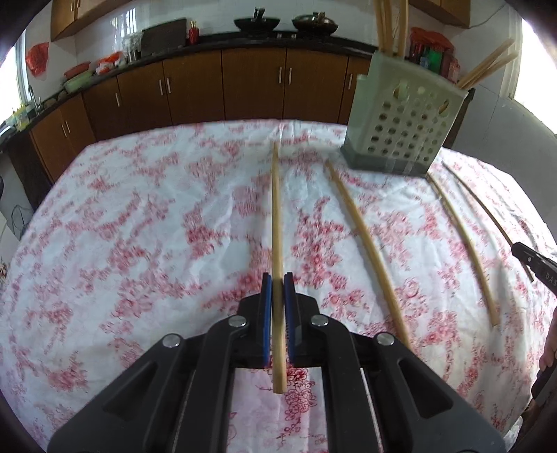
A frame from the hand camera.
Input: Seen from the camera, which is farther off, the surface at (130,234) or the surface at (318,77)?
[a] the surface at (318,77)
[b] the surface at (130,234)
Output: a
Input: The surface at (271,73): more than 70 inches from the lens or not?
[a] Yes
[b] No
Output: b
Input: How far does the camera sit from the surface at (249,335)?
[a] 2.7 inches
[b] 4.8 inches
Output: a
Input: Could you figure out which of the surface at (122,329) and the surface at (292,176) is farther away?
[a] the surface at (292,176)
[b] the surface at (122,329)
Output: a
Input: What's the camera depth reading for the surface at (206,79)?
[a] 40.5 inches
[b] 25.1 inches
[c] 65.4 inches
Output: a
